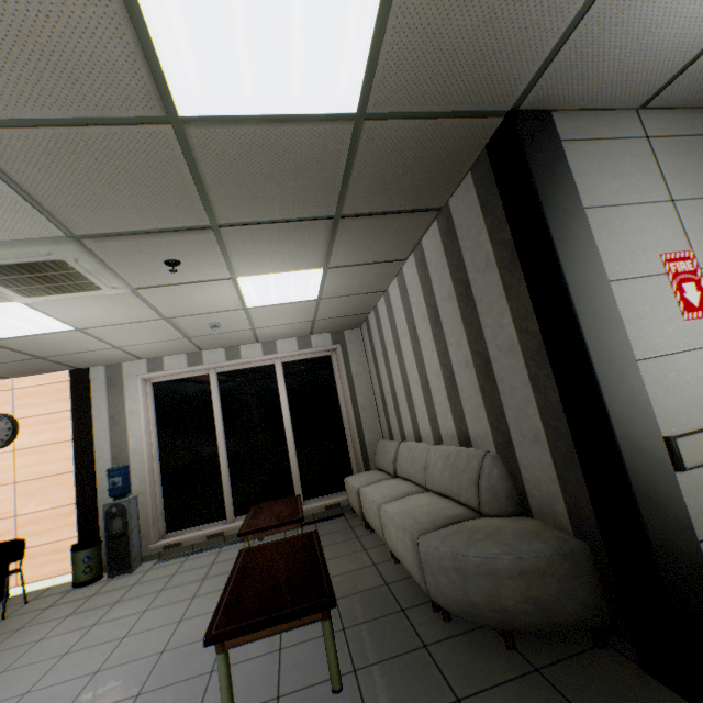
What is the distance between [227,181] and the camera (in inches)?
92.4

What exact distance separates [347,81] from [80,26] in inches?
44.6

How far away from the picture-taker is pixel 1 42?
137 centimetres

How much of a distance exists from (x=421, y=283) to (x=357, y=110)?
2164mm

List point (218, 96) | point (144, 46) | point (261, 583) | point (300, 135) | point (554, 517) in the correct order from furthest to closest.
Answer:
point (261, 583) → point (554, 517) → point (300, 135) → point (218, 96) → point (144, 46)

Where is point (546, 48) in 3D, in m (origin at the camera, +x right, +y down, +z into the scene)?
(1.02, -1.59, 1.84)

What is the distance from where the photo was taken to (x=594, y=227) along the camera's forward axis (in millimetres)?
2160

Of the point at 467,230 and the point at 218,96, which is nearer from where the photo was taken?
the point at 218,96

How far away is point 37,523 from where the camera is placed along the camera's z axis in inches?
216

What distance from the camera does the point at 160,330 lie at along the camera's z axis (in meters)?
4.91

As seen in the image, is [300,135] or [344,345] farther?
[344,345]

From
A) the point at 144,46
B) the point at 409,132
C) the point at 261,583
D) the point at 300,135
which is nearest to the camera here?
the point at 144,46

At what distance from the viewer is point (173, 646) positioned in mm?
3029

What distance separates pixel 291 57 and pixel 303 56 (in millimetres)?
57

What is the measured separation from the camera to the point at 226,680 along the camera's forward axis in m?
2.08

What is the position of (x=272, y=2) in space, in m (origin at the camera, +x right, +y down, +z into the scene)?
(-0.32, -1.40, 1.41)

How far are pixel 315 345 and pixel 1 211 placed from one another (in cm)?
491

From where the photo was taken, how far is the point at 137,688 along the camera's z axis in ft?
8.43

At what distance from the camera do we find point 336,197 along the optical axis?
8.97 feet

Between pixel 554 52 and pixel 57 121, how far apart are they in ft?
8.48

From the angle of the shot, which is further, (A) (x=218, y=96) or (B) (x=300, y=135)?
(B) (x=300, y=135)

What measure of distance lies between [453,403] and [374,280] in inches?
76.0

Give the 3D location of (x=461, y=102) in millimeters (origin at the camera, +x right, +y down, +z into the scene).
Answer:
(653, -1472, 2080)
